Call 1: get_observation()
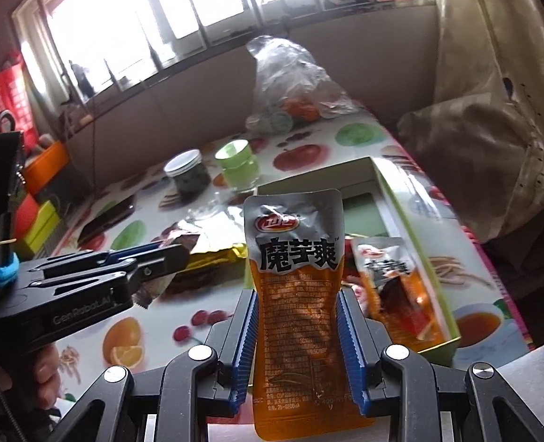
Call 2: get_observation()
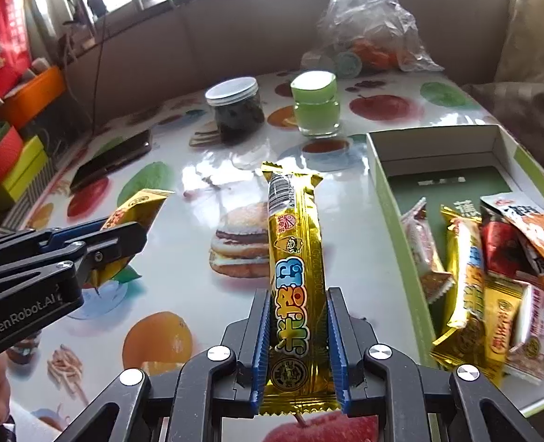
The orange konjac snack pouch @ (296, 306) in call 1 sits 12 centimeters from the camera.
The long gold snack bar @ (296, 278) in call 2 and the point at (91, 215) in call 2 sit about 33 centimeters from each other.
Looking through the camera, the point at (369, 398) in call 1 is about 6 centimeters away.
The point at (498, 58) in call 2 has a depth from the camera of 44 centimeters.
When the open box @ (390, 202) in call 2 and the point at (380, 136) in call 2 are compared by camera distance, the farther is the point at (380, 136) in call 2.
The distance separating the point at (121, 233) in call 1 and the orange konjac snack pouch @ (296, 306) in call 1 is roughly 46 centimeters.
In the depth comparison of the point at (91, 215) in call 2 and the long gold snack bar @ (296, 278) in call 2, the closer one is the long gold snack bar @ (296, 278) in call 2.
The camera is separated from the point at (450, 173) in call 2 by 23 centimeters.
